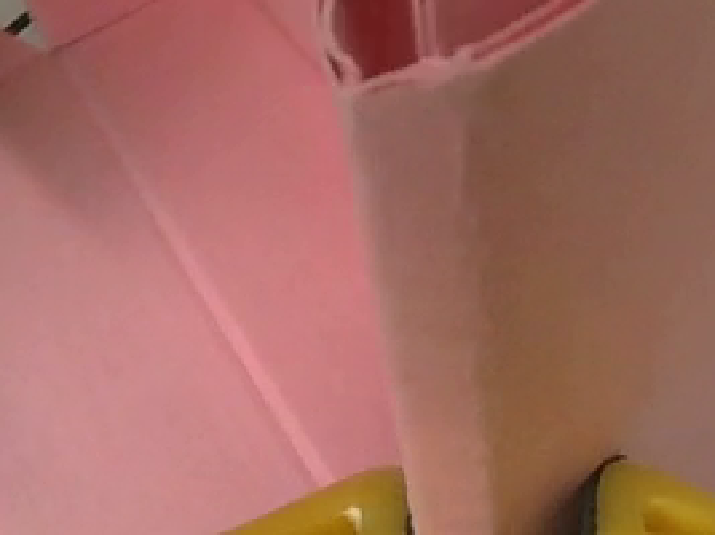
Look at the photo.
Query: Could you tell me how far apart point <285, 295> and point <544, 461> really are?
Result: about 14.3 centimeters
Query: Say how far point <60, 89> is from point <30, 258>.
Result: about 4.4 centimeters
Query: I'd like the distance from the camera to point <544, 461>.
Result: about 8.0 centimeters
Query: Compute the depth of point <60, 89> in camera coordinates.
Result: about 25.2 centimeters
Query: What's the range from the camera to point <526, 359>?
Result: about 7.0 centimeters
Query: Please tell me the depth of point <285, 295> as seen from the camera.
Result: about 22.0 centimeters
